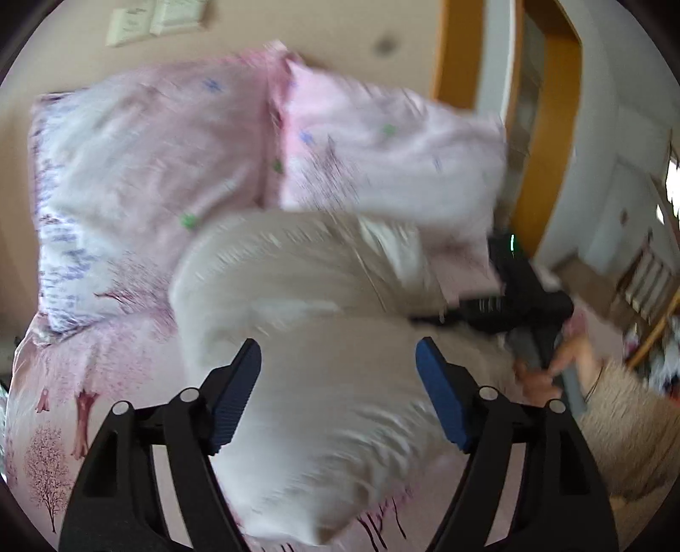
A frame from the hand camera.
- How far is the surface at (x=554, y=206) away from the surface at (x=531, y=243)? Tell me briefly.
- Looks like 31.8 centimetres.
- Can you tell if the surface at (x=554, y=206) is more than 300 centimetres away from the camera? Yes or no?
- no
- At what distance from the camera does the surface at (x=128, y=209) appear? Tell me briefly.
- 24.9 centimetres from the camera.
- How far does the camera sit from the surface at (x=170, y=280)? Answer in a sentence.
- The surface at (x=170, y=280) sits about 29.3 centimetres away.
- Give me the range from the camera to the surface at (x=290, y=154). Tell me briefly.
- Approximately 37.4 centimetres.
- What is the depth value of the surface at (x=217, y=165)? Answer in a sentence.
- That's 31.0 centimetres.
